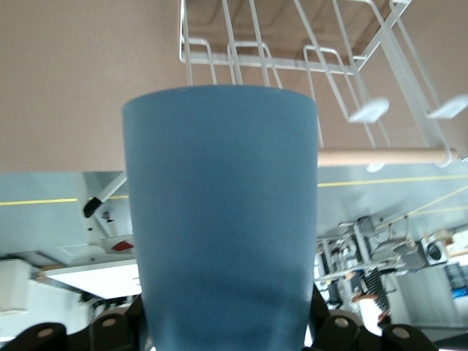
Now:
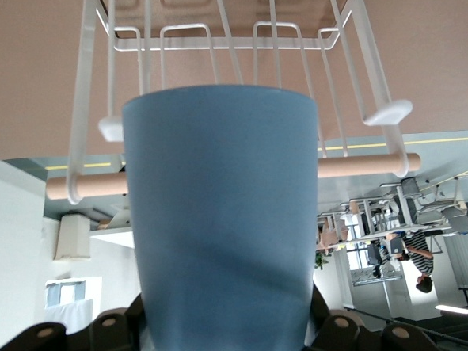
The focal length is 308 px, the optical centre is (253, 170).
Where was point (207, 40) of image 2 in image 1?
[258, 58]
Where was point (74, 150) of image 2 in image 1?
hidden
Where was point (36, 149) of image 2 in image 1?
[49, 160]
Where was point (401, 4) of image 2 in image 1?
[411, 42]
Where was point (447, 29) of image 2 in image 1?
[438, 66]
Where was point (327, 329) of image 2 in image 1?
on the gripper
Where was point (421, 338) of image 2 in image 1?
on the gripper
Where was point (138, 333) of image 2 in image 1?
on the gripper
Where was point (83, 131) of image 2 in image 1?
hidden
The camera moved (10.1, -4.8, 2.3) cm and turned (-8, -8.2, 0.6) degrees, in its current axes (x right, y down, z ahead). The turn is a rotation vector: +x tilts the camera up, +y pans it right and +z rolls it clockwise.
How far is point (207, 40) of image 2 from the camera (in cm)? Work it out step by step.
Same point in image 1: (258, 58)
Lens distortion: small
With the camera's turn undone = (258, 58) rotated by (8, 8.2, -0.6) degrees = (303, 4)
Parallax in x = 303 - 207 = 96 px
Pixels from centre = 303 - 253 = 50 px
Depth = (focal length * move right - pixels from centre * move ahead) / parallax = (308 * 10.1 - 50 * 2.3) / 96 = (3110.8 - 115) / 96 = 2995.8 / 96 = 31.2 cm
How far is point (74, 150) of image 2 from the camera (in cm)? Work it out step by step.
Same point in image 1: hidden, so can't triangulate
Depth by eye ≈ 19.3 cm
